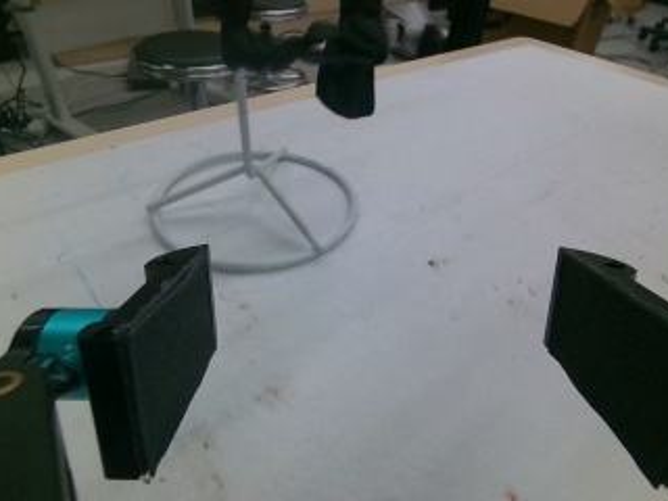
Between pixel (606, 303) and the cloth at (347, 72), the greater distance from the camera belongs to the cloth at (347, 72).
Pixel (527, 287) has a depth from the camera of 266 millimeters.
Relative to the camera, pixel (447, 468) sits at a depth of 181 millimeters.
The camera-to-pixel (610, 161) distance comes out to 392 millimeters.
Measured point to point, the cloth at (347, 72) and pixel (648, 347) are 203 millimeters apart.
